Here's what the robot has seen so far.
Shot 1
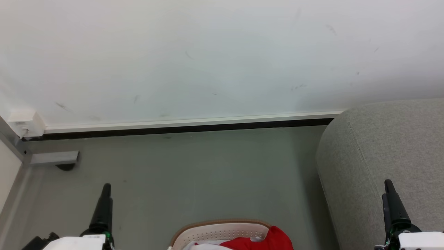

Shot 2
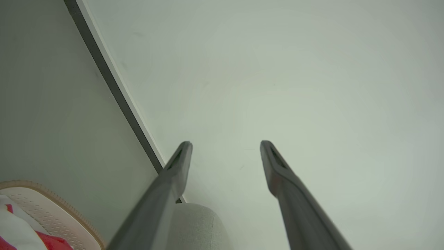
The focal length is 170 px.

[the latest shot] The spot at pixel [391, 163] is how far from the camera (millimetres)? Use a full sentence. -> The estimated depth of the spot at pixel [391, 163] from the camera is 734mm.
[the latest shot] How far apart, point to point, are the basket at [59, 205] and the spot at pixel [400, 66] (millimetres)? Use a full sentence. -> Taking depth into account, the basket at [59, 205] and the spot at pixel [400, 66] are 1004mm apart.
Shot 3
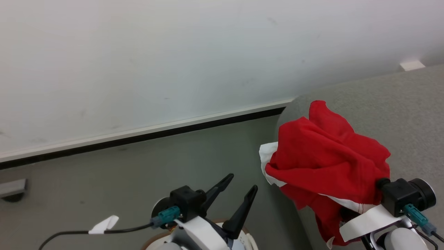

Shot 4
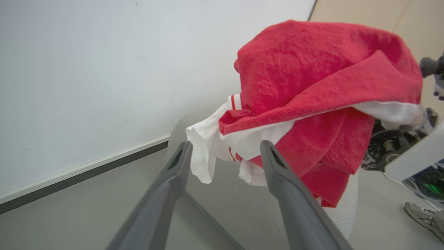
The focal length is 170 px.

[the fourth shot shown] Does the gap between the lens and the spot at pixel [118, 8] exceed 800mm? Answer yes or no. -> no
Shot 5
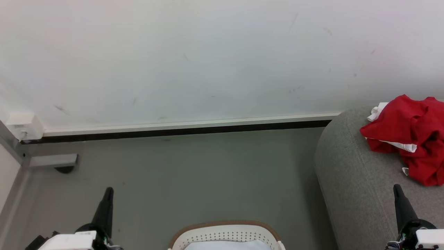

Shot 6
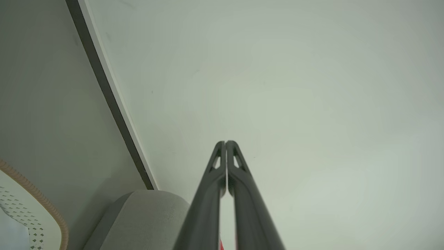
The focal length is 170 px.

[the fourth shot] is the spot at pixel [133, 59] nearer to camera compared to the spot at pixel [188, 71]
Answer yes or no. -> yes
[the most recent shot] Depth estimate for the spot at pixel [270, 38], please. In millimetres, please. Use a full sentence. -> From where the picture was taken, the spot at pixel [270, 38] is about 528mm away.
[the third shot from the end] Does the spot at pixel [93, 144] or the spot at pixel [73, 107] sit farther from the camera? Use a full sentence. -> Of the spot at pixel [93, 144] and the spot at pixel [73, 107], the one with the larger depth is the spot at pixel [93, 144].
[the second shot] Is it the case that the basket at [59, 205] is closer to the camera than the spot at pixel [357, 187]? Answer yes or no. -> yes
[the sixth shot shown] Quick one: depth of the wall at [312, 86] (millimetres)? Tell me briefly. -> The camera depth at the wall at [312, 86] is 604mm.
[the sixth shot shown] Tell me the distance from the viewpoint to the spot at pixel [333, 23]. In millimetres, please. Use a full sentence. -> From the lens, the spot at pixel [333, 23] is about 496mm away.
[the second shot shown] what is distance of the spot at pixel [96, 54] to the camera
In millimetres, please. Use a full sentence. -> The photo places the spot at pixel [96, 54] at a depth of 589mm.
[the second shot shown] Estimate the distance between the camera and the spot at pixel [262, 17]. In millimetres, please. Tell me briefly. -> The camera depth at the spot at pixel [262, 17] is 504mm.
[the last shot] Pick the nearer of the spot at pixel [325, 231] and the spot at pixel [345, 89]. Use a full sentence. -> Depth-wise, of the spot at pixel [325, 231] and the spot at pixel [345, 89], the nearer is the spot at pixel [345, 89].
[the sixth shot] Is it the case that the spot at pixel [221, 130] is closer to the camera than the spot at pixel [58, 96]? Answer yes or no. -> no
